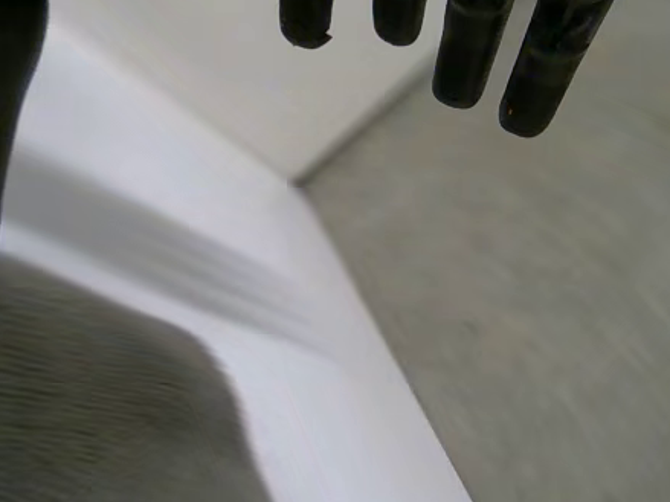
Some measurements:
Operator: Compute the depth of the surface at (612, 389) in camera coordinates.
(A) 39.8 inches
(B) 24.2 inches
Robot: (B) 24.2 inches
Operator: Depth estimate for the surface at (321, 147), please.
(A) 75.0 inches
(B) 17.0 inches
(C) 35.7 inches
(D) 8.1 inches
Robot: (C) 35.7 inches
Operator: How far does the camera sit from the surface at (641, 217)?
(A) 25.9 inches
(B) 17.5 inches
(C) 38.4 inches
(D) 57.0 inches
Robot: (A) 25.9 inches
